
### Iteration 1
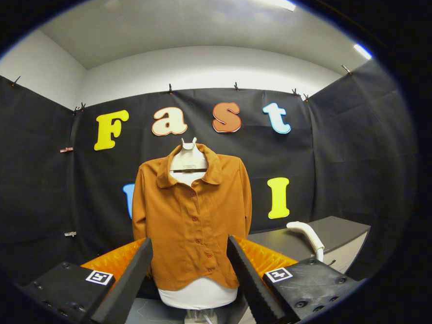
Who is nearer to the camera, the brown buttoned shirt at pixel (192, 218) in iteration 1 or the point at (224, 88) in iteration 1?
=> The brown buttoned shirt at pixel (192, 218) in iteration 1

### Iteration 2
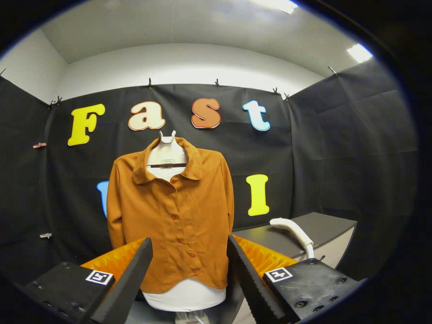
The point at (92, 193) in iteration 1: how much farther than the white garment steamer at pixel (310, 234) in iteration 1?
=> 337 mm
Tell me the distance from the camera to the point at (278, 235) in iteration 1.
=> 582 mm

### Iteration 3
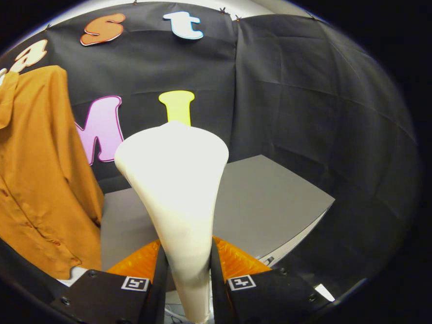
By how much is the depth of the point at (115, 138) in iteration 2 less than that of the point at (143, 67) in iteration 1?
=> 351 mm
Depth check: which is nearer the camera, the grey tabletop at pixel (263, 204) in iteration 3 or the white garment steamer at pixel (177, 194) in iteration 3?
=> The white garment steamer
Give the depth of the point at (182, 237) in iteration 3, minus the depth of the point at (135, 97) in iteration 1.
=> -904 mm
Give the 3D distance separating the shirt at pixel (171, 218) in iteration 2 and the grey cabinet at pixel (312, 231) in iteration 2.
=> 552 mm
